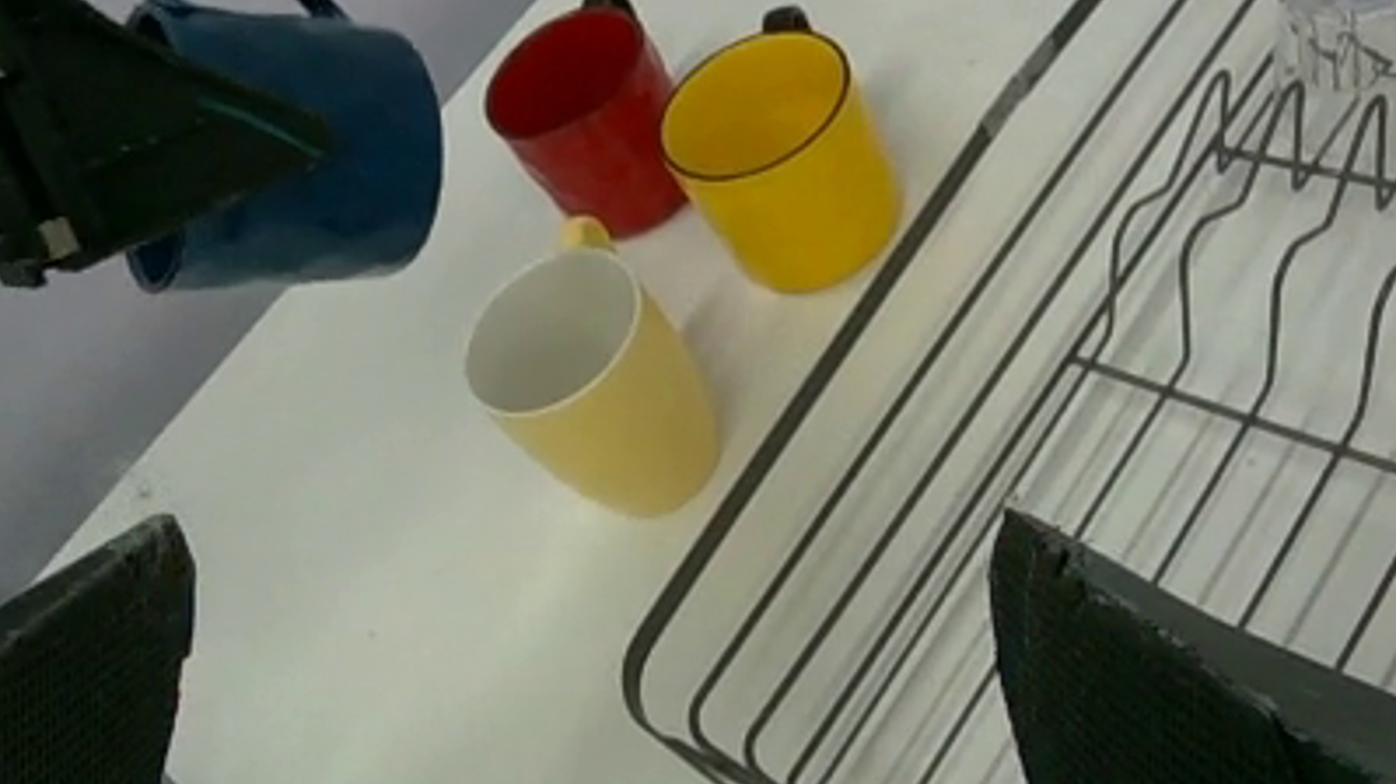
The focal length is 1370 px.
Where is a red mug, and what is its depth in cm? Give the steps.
Location: (603, 173)
Endpoints: (536, 29), (667, 220)
Span in pixels = sqrt((667 - 536)^2 + (220 - 29)^2) = 232 px
True span ≈ 11.8 cm
Distance = focal length * true span / span in pixels = 1370 * 11.8 / 232 = 69.7 cm
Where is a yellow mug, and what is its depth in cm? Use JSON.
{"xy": [596, 425], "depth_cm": 52.2}
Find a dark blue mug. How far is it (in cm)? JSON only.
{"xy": [355, 215], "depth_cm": 41.7}
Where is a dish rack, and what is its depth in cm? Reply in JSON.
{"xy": [1366, 372], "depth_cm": 46.7}
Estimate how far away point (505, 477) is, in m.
0.644
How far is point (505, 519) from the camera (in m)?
0.627
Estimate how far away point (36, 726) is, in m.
0.108
